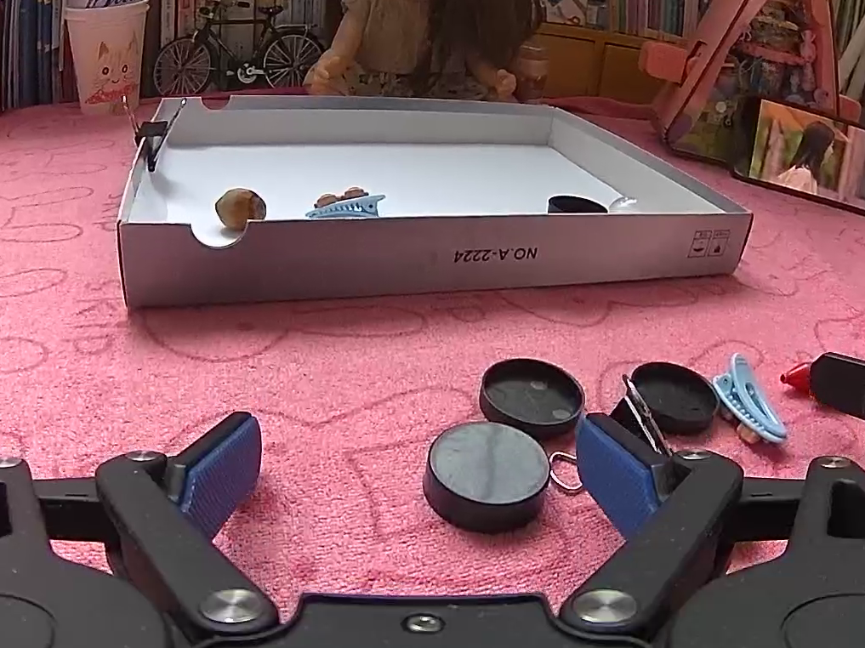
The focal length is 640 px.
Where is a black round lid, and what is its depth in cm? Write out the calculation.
Location: (487, 486)
Edge pixels: (426, 467), (546, 488)
Span in pixels = √((546 - 426)² + (488 - 467)²) = 122 px
Real span ≈ 3.1 cm
Distance from the camera = focal length × real span / span in pixels = 640 × 3.1 / 122 = 16.3 cm
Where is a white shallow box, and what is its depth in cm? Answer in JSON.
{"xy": [428, 265], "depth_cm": 25.0}
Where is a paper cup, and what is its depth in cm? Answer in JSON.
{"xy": [105, 61], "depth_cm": 46.1}
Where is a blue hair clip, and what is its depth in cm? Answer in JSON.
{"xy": [751, 410], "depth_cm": 19.1}
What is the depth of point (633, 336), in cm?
24.9
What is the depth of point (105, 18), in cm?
43.9
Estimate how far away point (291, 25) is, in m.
0.580
